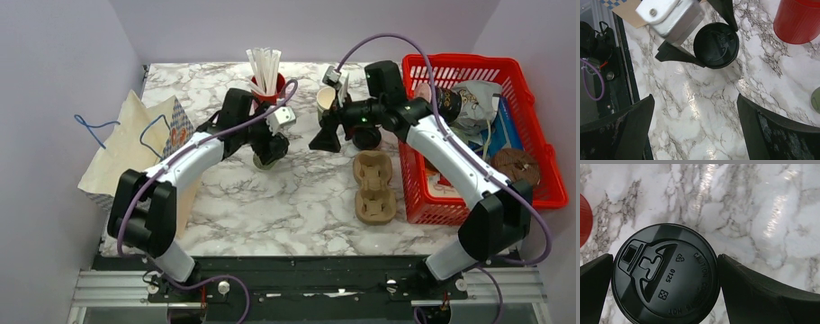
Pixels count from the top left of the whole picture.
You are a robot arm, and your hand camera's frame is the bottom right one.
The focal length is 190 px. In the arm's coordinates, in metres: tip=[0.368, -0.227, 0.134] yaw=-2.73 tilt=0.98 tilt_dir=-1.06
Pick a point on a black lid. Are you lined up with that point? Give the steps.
Black lid: pixel (665, 278)
Going straight down, the gripper lands at: (664, 258)
Gap right in the image ≈ 0.003 m
Gap up in the image ≈ -0.013 m
Image right, in the arm's axes = (cos(yaw), sin(yaw)) = (cos(-2.73), sin(-2.73)) = (-0.916, -0.400)
Image up, in the arm's axes = (-sin(yaw), cos(yaw)) = (0.400, -0.916)
Move = gap right × image right + gap up × image up = 0.003 × (-0.916, -0.400) + (-0.013) × (0.400, -0.916) = (-0.008, 0.011) m
Goal = tip + move = (0.368, -0.227) + (-0.008, 0.011) = (0.360, -0.216) m
Length of the move = √((-0.008)² + 0.011²) = 0.014 m
Lined up (within 0.02 m)? 0.014 < 0.02, so yes
